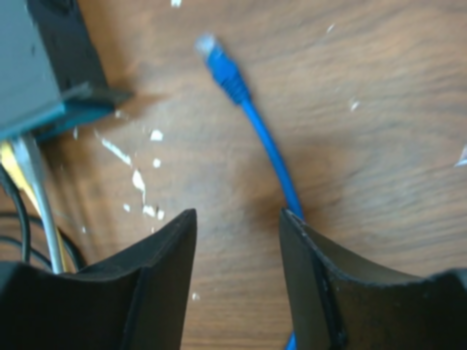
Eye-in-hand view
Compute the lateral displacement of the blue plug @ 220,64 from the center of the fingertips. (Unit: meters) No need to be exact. That's 0.01 metres left.
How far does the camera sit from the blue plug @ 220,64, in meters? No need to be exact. Approximately 0.16 metres.
